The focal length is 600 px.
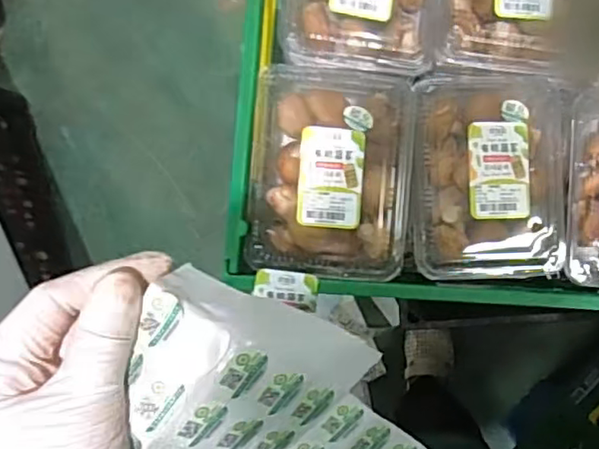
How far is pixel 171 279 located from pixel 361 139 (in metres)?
0.256

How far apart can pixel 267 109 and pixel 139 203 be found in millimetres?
844

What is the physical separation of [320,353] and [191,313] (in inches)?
2.41

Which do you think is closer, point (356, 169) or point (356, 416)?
point (356, 416)

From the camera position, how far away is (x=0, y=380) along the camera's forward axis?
255mm

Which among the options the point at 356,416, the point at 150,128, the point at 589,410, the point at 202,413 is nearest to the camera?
the point at 202,413

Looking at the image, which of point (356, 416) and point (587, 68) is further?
point (587, 68)

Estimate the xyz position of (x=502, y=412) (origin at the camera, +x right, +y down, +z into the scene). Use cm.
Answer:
(43.9, 40.8, 122.0)

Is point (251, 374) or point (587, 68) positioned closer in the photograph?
point (251, 374)

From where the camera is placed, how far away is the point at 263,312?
0.280 meters

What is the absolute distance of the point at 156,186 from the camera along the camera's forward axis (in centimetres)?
135.8

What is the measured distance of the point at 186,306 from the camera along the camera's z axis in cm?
26.6

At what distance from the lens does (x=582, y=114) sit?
19.41 inches

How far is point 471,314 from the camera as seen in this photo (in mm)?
866

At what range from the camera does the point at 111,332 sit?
10.13 inches

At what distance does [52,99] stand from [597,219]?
1.189 meters

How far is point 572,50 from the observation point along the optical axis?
1.705 ft

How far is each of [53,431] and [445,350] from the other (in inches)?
38.91

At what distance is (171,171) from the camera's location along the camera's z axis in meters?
1.354

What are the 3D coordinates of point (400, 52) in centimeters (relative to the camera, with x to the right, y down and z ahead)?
(9.4, -15.3, 53.7)

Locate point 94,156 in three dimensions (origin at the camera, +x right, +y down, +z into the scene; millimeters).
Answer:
(-391, -136, 1375)

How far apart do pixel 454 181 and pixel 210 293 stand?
30.8 cm

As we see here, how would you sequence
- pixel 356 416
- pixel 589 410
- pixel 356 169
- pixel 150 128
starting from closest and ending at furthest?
pixel 356 416 → pixel 356 169 → pixel 589 410 → pixel 150 128
